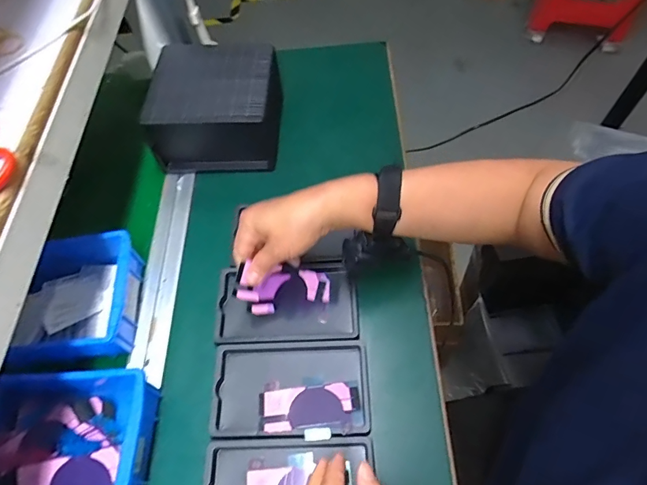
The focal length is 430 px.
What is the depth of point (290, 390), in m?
0.444
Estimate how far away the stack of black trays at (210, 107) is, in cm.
61.3
